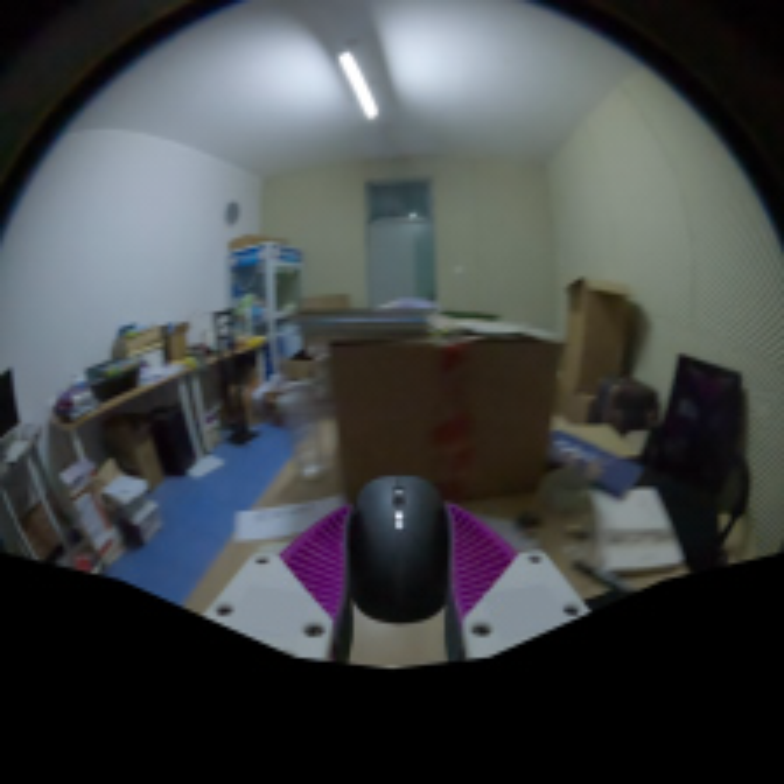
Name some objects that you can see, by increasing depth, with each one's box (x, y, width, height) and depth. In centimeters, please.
1. white paper sheet: [234, 497, 112, 45], 49.5 cm
2. large cardboard box: [329, 336, 231, 164], 50.1 cm
3. wooden desk: [186, 424, 500, 188], 61.0 cm
4. large cardboard box: [560, 276, 70, 123], 168.6 cm
5. black computer tower: [150, 406, 46, 70], 170.8 cm
6. wooden desk: [49, 343, 213, 115], 197.6 cm
7. metal storage shelf: [231, 242, 70, 129], 295.2 cm

